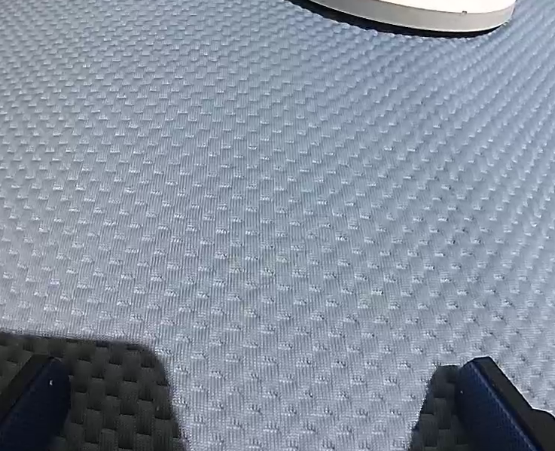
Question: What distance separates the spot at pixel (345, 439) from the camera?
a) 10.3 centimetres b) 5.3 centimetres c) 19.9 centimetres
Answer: a

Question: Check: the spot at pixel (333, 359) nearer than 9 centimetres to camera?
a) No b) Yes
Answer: a

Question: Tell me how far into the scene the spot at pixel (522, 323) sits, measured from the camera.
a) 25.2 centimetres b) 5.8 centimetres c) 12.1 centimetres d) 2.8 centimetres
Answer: c

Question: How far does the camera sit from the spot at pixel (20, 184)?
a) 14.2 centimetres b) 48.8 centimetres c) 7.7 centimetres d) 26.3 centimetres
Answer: a

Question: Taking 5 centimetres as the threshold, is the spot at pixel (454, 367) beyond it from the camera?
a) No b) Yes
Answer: b

